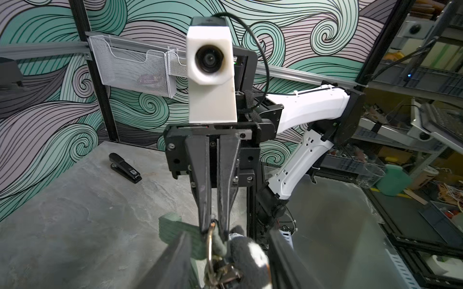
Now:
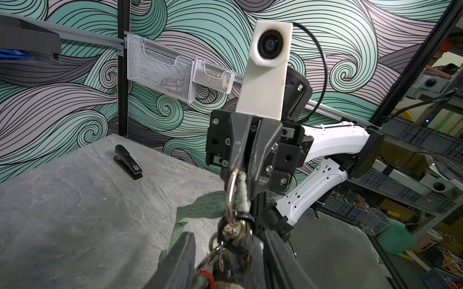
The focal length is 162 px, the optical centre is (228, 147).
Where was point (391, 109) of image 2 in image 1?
[376, 64]
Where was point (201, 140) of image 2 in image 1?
hidden
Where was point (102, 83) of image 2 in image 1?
[78, 93]
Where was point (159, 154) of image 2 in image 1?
[153, 153]
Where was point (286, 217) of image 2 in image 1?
[277, 195]
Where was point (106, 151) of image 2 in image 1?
[101, 161]
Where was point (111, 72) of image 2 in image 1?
[85, 79]
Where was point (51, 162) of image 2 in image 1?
[51, 184]
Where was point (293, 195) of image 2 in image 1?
[282, 172]
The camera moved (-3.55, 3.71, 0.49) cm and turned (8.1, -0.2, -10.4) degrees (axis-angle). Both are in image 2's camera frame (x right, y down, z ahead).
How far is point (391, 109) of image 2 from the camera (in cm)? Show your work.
In image 1: (376, 64)
Lens distortion: small, but non-square pixels can throw off triangulation
Depth by eye: about 57.1 cm
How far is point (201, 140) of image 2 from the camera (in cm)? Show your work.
In image 1: hidden, so can't triangulate
Depth by eye: about 79.0 cm
